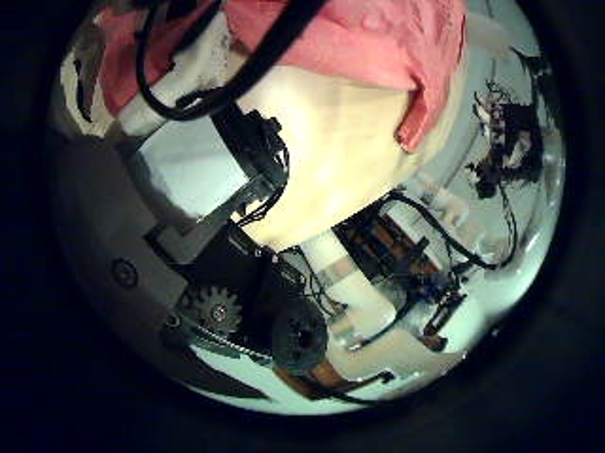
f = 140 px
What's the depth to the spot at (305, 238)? Around 28.5 centimeters
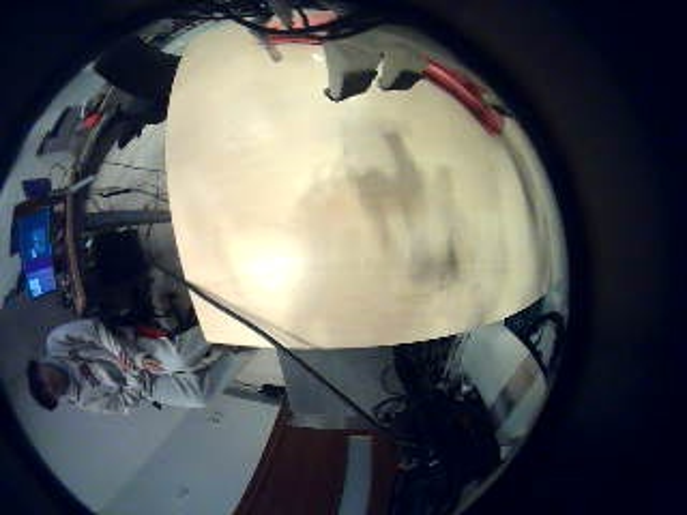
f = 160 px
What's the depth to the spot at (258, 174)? Around 13.0 centimeters
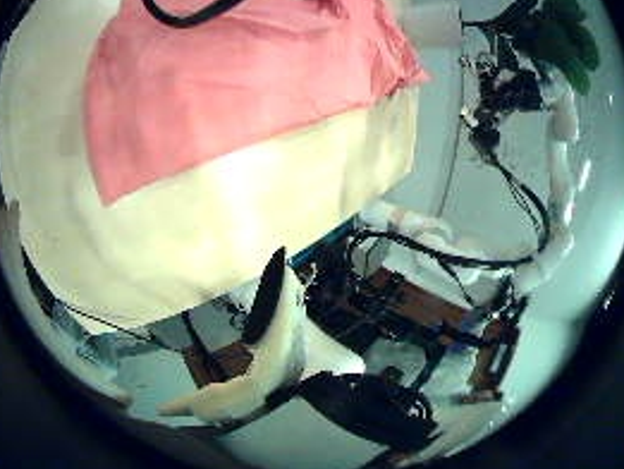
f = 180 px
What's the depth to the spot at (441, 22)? Around 19.6 centimeters
